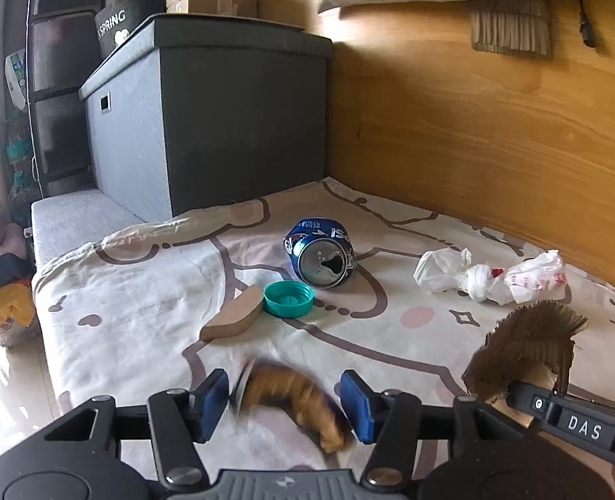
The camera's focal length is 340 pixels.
pixel (x=289, y=323) depth: 31.3 centimetres
distance from camera to pixel (x=308, y=206): 62.9 centimetres
distance from camera to pixel (x=185, y=87): 44.9 centimetres
pixel (x=345, y=70) camera distance: 62.1 centimetres
depth to pixel (x=93, y=173): 93.7 centimetres
pixel (x=345, y=70) distance from pixel (x=502, y=181): 36.9 centimetres
